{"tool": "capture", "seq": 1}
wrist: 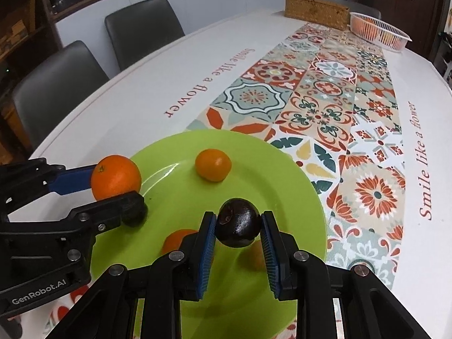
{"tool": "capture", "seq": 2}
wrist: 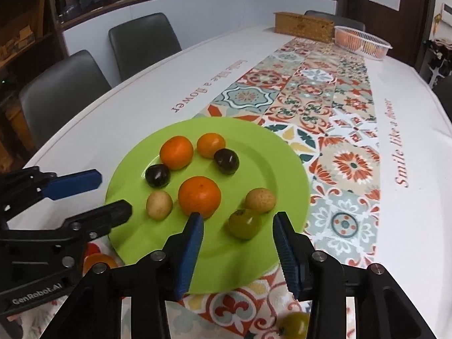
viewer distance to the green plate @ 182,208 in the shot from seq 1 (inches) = 7
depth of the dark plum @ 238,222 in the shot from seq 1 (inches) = 4
